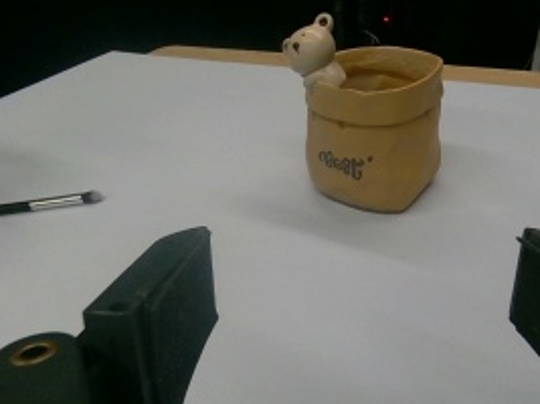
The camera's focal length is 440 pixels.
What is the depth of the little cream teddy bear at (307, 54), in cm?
23.8
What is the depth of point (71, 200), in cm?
32.0
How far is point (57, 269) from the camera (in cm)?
26.6
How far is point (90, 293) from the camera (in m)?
0.24
